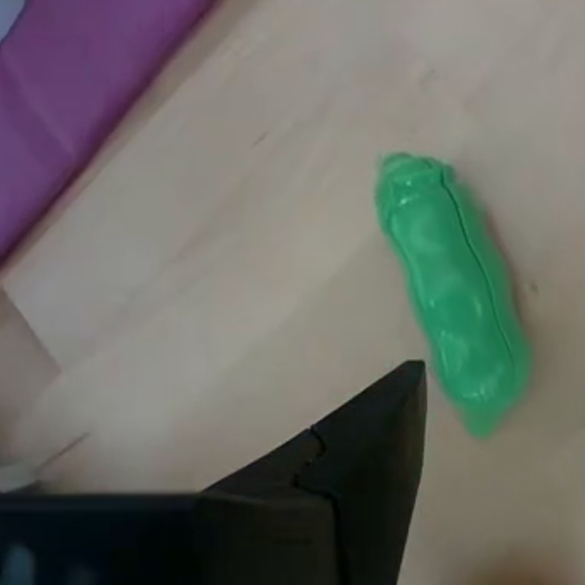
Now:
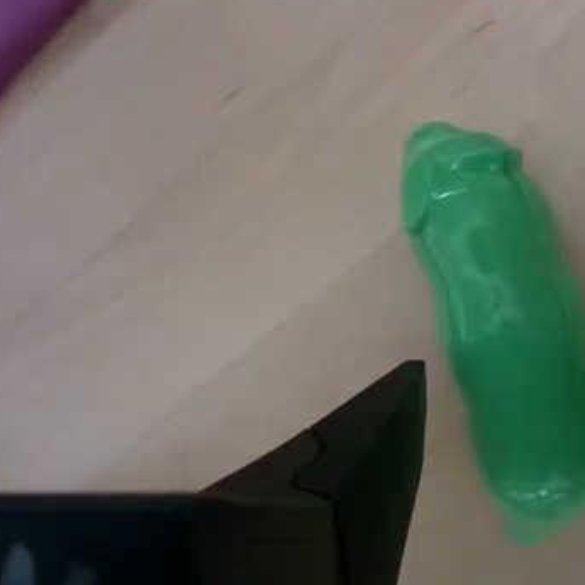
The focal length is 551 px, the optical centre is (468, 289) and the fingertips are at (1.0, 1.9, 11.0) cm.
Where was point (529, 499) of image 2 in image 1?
[474, 397]
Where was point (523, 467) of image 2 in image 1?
[467, 376]
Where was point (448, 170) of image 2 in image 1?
[404, 186]
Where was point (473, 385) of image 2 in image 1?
[433, 334]
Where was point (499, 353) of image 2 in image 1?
[449, 309]
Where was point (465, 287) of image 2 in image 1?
[422, 267]
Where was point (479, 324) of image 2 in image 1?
[433, 293]
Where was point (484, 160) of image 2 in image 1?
[426, 177]
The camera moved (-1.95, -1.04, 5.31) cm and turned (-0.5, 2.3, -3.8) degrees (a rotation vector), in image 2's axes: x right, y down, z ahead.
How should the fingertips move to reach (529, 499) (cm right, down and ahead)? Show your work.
Same point in image 1: (474, 397)
Lens distortion: small
With the camera's turn undone = (474, 397) rotated by (0.5, -2.3, 3.8) degrees = (445, 392)
Parallax in y = 392 − 499 = -107 px
Pixels from centre = 392 − 289 = 103 px
Depth = (focal length × move down − pixels from centre × move ahead) / parallax = (551 × (-1.04) − 103 × 5.31) / (-107) = (-573.04 − 546.93) / (-107) = -1119.97 / (-107) = 10.5 cm
Right of the camera = (x − centre x) × depth / focal length = (529 − 468) × 10.5 / 551 = 1.2 cm
Down from the camera = (y − centre y) × depth / focal length = (499 − 289) × 10.5 / 551 = 4.0 cm
Offset = (right, down, depth) − fingertips = (1.2, 4.0, 10.5) − (1.0, 1.9, 11.0) = (0.2, 2.1, -0.5) cm
Between the fingers? no
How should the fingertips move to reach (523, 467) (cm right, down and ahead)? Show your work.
Same point in image 1: (467, 376)
Lens distortion: small
With the camera's turn undone = (467, 376) rotated by (0.5, -2.3, 3.8) degrees = (439, 370)
Parallax in y = 370 − 467 = -97 px
Pixels from centre = 370 − 289 = 81 px
Depth = (focal length × move down − pixels from centre × move ahead) / parallax = (551 × (-1.04) − 81 × 5.31) / (-97) = (-573.04 − 430.11) / (-97) = -1003.15 / (-97) = 10.3 cm
Right of the camera = (x − centre x) × depth / focal length = (523 − 468) × 10.3 / 551 = 1.0 cm
Down from the camera = (y − centre y) × depth / focal length = (467 − 289) × 10.3 / 551 = 3.3 cm
Offset = (right, down, depth) − fingertips = (1.0, 3.3, 10.3) − (1.0, 1.9, 11.0) = (0.0, 1.4, -0.7) cm
Between the fingers? maybe
